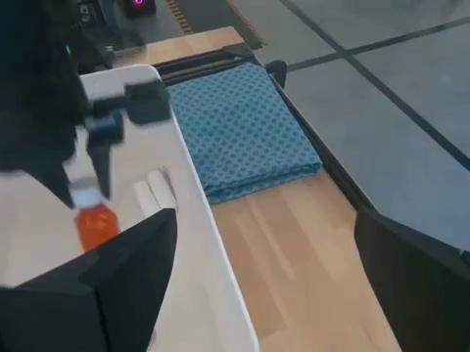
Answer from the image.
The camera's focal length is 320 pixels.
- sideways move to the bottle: left 14.8 centimeters
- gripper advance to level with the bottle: 18.3 centimeters
